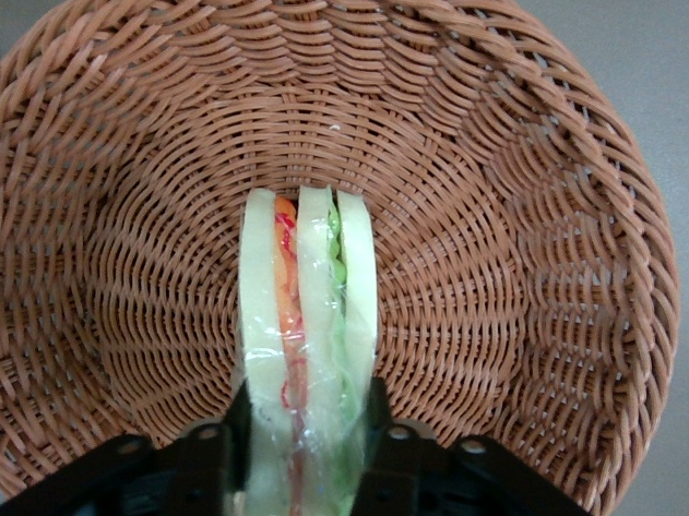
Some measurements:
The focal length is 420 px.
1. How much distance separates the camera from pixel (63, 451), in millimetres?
203
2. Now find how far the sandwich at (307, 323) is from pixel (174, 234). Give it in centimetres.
9.7
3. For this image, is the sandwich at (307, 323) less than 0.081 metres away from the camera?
No.
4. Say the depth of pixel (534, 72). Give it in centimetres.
13.7
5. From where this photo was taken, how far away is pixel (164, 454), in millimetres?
113
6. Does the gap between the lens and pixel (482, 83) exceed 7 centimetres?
Yes.
